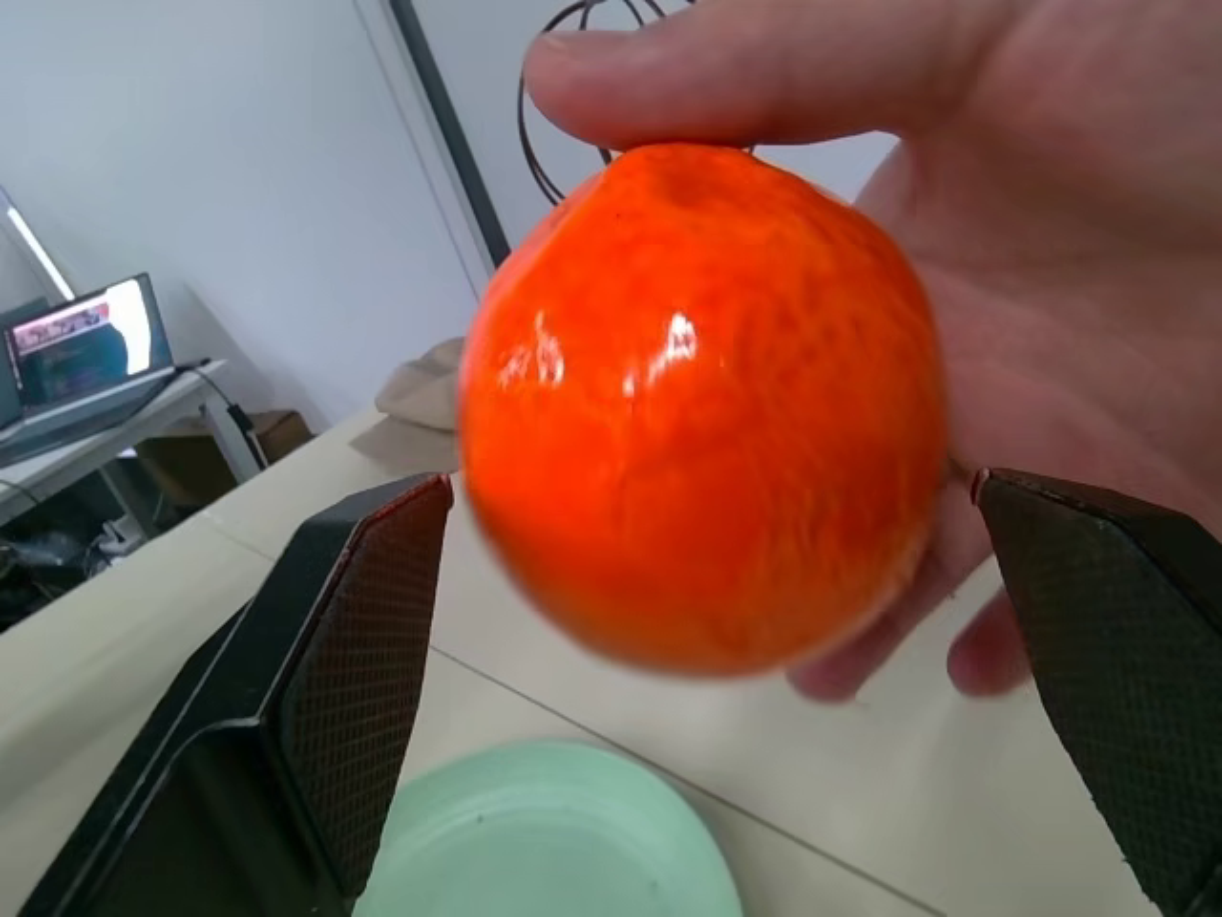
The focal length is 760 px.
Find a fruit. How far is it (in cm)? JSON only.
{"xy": [701, 419], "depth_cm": 8.0}
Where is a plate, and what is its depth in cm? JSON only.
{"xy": [531, 830], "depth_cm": 31.0}
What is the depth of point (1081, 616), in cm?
8.0
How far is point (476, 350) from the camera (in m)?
0.101
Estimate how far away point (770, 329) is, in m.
0.085
